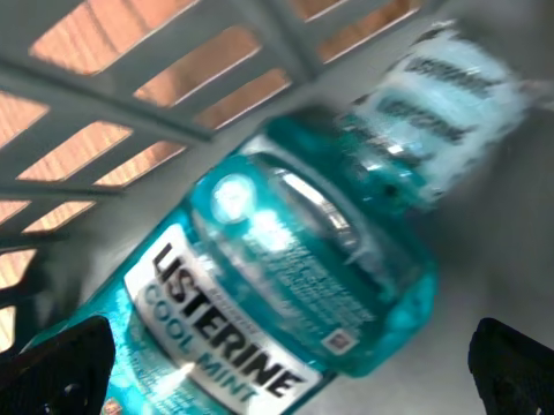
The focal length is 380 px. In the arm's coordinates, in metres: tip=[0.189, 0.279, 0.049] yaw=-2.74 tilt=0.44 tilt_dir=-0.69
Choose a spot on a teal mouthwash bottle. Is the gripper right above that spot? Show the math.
Teal mouthwash bottle: pixel (267, 297)
Where the gripper would land: (285, 340)
Offset right in the image ~ -0.004 m
Offset up in the image ~ 0.011 m
Image right, in the arm's axes = (cos(yaw), sin(yaw)) = (cos(-2.74), sin(-2.74)) = (-0.920, -0.391)
Image up, in the arm's axes = (-sin(yaw), cos(yaw)) = (0.391, -0.920)
Move = offset right * image right + offset up * image up = -0.004 * (-0.920, -0.391) + 0.011 * (0.391, -0.920) = (0.008, -0.009) m
Target = tip + move = (0.189, 0.279) + (0.008, -0.009) = (0.197, 0.270) m
Distance to move = sqrt(0.008**2 + (-0.009)**2) = 0.012 m
Lined up (within 0.02 m)? 0.012 < 0.02, so yes
